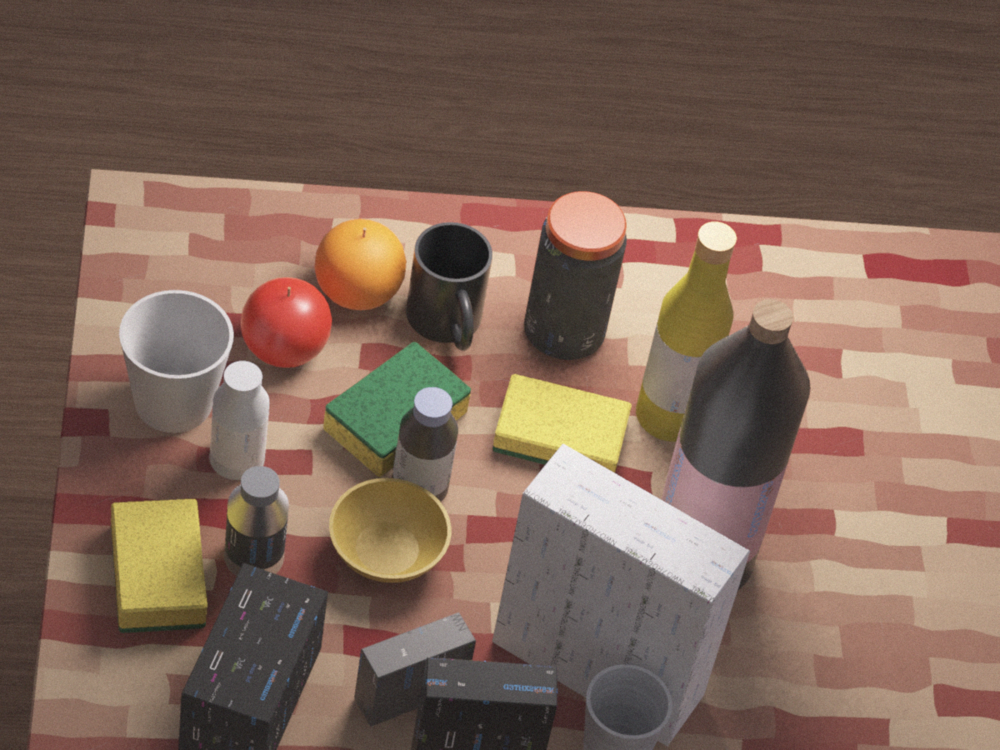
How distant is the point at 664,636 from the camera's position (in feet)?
7.02

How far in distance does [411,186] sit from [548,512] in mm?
1342

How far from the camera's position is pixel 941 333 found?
2533 millimetres

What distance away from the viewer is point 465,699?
6.707ft

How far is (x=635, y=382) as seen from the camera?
2459 mm

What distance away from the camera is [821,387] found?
97.59 inches

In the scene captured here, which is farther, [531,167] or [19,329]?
[531,167]

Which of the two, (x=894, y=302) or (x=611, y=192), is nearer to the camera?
(x=894, y=302)

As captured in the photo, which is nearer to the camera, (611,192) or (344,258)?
(344,258)

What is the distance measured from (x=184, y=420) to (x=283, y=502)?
157mm

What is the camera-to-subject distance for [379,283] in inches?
95.55

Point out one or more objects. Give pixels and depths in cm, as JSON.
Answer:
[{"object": "bottle", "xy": [687, 332], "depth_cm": 231.4}]

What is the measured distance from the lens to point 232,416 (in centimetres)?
228.4

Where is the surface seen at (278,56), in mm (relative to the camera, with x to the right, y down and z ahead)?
(-272, -392, 3519)

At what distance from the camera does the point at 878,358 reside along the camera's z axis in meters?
2.51

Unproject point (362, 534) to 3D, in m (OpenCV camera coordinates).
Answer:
(-0.111, 0.129, 2.322)

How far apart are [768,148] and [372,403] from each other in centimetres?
126.4

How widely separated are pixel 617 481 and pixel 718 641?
16.0 centimetres
